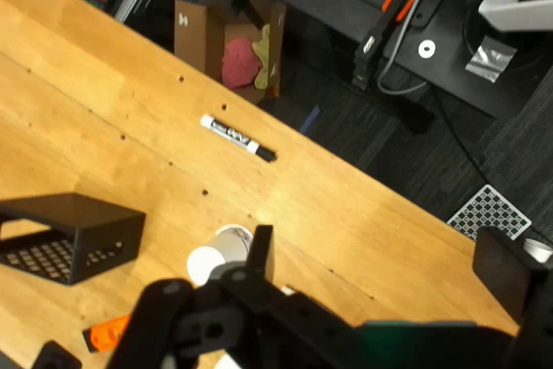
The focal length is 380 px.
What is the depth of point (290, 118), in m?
1.56
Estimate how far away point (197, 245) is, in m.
0.58
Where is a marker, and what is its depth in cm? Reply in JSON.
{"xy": [211, 123], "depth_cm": 54.2}
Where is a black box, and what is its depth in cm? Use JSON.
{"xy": [90, 241], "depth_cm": 46.3}
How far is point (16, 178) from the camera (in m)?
0.63
